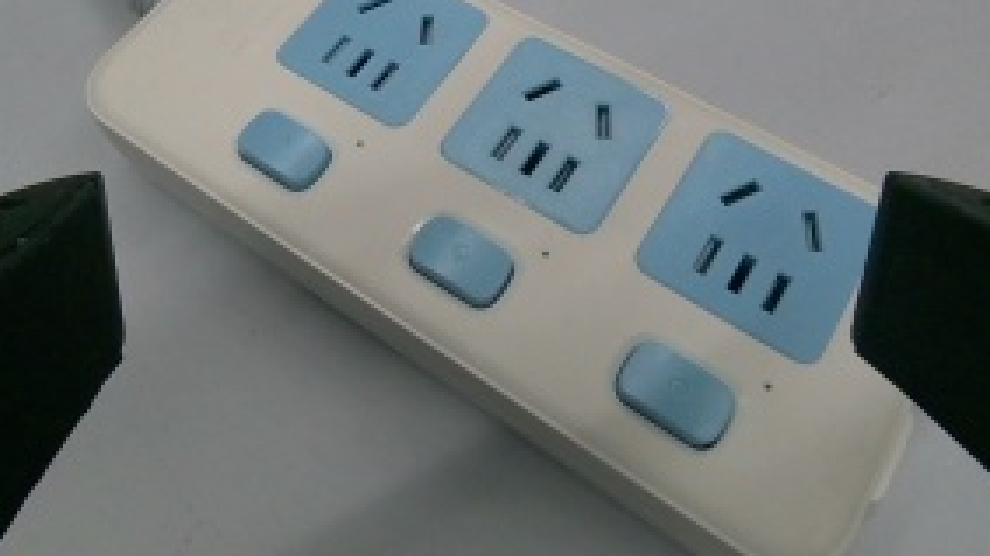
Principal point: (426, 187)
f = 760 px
Give the power strip's coordinates in the camera frame, in centimeters, with axes x right, y down, z forward. (2.7, 0.9, 13.7)
Where in 3D space is the blue switch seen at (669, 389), relative to the camera? Use the camera axes x right, y down, z forward and give the answer in centimeters. (3.9, 3.3, 12.2)
